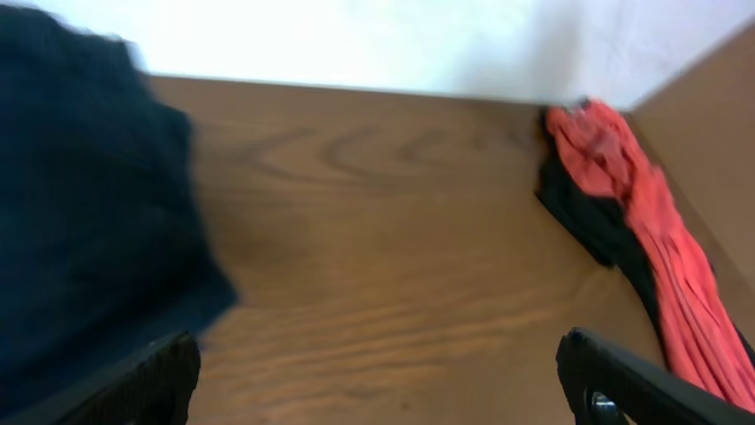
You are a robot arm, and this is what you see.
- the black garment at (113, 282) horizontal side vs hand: Left
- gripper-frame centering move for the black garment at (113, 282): Left: 5.0 inches; down: 1.5 inches
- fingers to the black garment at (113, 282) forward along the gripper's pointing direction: 3.0 inches
